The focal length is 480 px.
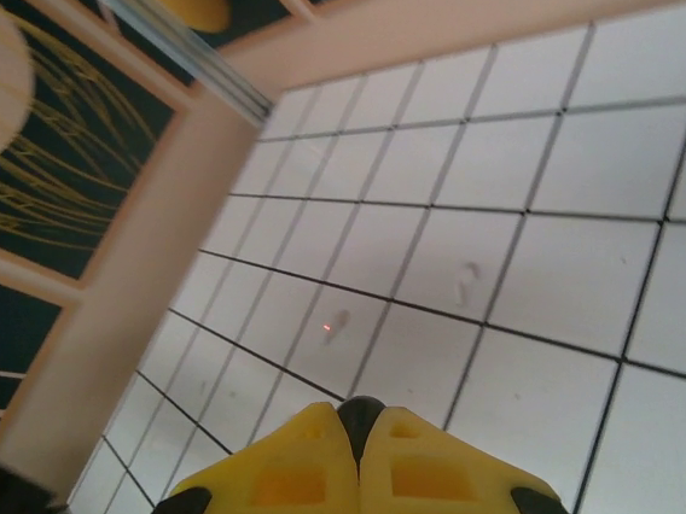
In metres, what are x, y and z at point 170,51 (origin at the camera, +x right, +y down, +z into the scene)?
(-0.271, -0.325, 0.754)

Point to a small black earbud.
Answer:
[361,408]

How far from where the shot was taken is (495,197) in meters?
0.417

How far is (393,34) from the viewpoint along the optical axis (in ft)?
1.867

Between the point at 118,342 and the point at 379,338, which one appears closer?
the point at 379,338

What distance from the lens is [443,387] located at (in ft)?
1.204

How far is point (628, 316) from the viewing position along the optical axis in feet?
0.996

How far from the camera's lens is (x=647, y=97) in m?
0.364

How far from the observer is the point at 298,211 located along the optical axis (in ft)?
2.002

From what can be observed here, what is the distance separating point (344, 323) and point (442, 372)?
124 millimetres

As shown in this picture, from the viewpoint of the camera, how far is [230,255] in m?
0.675

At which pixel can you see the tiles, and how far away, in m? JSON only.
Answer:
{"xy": [464, 284], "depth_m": 0.399}

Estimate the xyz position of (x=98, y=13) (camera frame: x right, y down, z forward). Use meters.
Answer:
(-0.353, -0.352, 0.690)

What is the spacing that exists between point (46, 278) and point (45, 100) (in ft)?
0.814

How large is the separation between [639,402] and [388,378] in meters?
0.188

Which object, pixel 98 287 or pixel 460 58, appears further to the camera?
pixel 98 287

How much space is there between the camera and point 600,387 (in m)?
0.295

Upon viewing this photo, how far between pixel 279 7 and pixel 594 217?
475mm

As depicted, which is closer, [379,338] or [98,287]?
[379,338]
